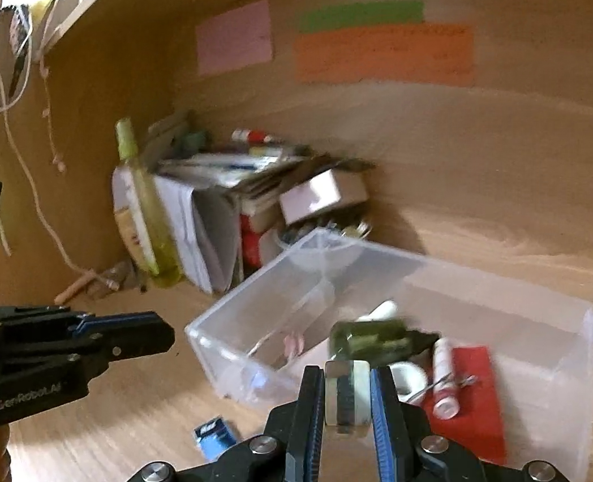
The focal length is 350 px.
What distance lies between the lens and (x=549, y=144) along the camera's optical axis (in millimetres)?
255

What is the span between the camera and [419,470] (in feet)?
0.199

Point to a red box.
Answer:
[474,403]

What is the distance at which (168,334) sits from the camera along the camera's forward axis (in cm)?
18.6

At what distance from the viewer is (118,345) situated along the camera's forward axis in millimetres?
160

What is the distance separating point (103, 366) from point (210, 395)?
0.479 ft

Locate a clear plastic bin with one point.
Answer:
(570, 369)

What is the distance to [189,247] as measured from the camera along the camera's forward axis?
1.269 feet

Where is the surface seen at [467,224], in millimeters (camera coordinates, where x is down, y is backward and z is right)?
(-22, -344, 182)

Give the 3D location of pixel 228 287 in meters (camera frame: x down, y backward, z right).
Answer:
(0.053, -0.408, -0.082)

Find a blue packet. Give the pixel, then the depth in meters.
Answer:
(216, 434), 0.227 meters

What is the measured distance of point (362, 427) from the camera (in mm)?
95

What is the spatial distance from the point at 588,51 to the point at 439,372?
0.311 m

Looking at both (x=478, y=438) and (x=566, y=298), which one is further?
(x=566, y=298)

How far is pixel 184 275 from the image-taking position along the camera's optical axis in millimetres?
453

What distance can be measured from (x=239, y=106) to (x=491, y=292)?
40.0 centimetres

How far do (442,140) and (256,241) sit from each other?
0.231m

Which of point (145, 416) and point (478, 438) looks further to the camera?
point (145, 416)

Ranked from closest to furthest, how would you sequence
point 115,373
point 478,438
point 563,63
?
point 478,438 → point 563,63 → point 115,373

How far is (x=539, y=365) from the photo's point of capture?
232mm

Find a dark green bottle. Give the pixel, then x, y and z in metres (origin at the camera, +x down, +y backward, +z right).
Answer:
(378, 338), at (0.071, -0.242, 0.059)
